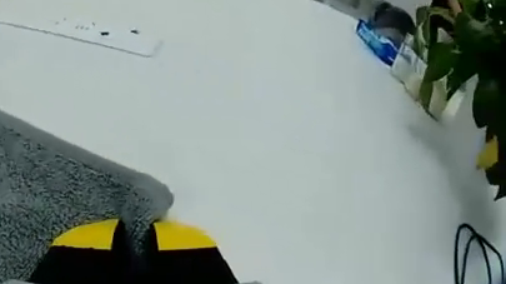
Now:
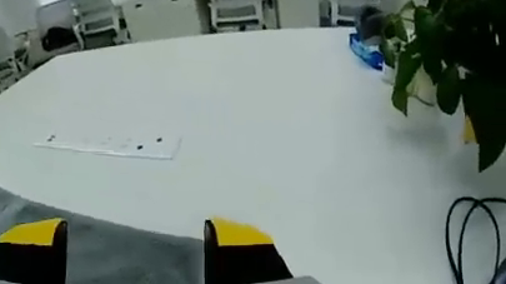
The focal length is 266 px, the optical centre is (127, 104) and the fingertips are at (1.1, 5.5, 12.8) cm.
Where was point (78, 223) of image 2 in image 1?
out of view
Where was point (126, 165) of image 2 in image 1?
[79, 50]
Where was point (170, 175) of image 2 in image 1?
[143, 76]
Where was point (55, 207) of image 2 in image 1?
out of view
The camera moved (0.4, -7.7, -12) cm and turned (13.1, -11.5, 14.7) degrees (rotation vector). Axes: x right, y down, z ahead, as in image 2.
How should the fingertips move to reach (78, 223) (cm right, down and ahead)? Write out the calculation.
Match in image 1: out of view, so can't triangulate
Depth by eye ≈ 30.6 cm
Right of the camera ≈ -6.2 cm
Down from the camera ≈ 14.9 cm
Offset = (right, down, depth) − fingertips = (-6.2, 14.9, 30.6) − (1.1, 5.5, 12.8) = (-7.3, 9.4, 17.8) cm
Would closing now pinch that exact spot? no
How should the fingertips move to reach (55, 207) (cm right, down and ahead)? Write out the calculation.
Match in image 1: out of view, so can't triangulate
Depth by eye ≈ 34.4 cm
Right of the camera ≈ -10.1 cm
Down from the camera ≈ 14.3 cm
Offset = (right, down, depth) − fingertips = (-10.1, 14.3, 34.4) − (1.1, 5.5, 12.8) = (-11.2, 8.8, 21.6) cm
Would closing now pinch that exact spot? no
